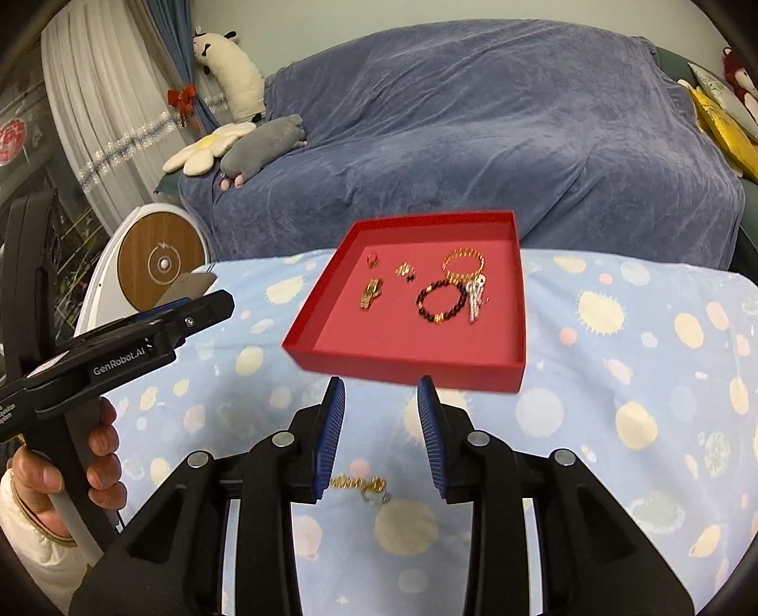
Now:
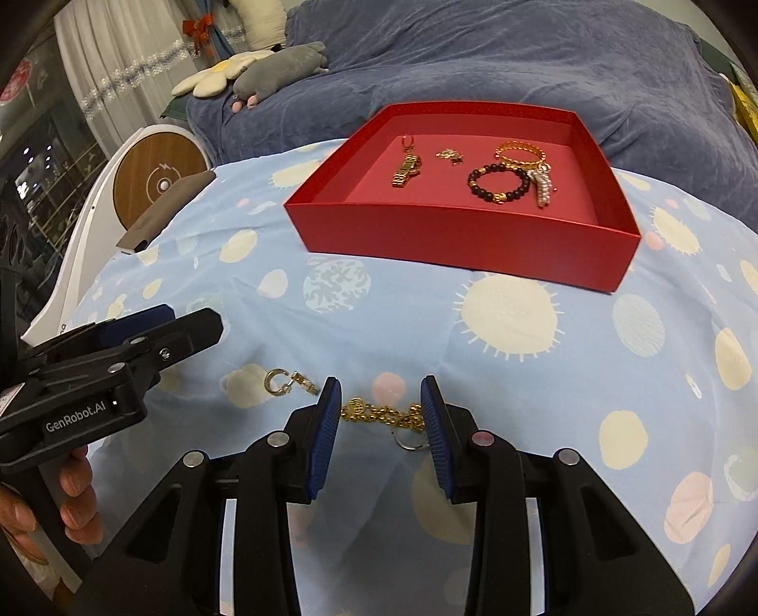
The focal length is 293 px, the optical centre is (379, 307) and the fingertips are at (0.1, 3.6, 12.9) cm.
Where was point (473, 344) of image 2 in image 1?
[409, 440]
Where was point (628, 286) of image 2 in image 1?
[535, 383]
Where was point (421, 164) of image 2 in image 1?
[383, 284]
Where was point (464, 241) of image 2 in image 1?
[401, 373]
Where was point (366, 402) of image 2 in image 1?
[346, 476]
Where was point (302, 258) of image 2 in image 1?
[299, 376]
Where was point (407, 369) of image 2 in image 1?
[370, 457]
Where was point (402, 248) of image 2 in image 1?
[364, 374]
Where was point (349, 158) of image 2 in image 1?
[326, 286]
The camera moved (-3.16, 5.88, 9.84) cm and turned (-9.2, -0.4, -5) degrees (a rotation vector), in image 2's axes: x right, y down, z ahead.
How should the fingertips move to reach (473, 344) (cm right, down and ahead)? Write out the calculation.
In image 1: (409, 440)
Lens distortion: small
Corrected for the turn = (409, 440) rotated by (9.2, 0.4, 5) degrees = (400, 389)
Parallax in x = 400 − 473 = -73 px
Pixels from centre = 400 − 379 = 21 px
Depth = (focal length × move right − pixels from centre × move ahead) / parallax = (293 × (-3.16) − 21 × 9.84) / (-73) = (-925.88 − 206.64) / (-73) = -1132.52 / (-73) = 15.5 cm
Right of the camera ≈ 5.2 cm
Down from the camera ≈ 2.0 cm
Offset = (right, down, depth) − fingertips = (5.2, 2.0, 15.5) − (0.1, 3.6, 12.9) = (5.1, -1.6, 2.6) cm
Between the fingers? no
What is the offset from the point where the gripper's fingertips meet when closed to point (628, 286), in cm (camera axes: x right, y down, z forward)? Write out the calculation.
In image 1: (535, 383)
Lens distortion: too large to triangulate
Estimated depth ≈ 14.9 cm
Right of the camera ≈ 17.5 cm
Down from the camera ≈ -1.5 cm
Offset = (right, down, depth) − fingertips = (17.5, -1.5, 14.9) − (0.1, 3.6, 12.9) = (17.4, -5.1, 2.0) cm
Between the fingers? no
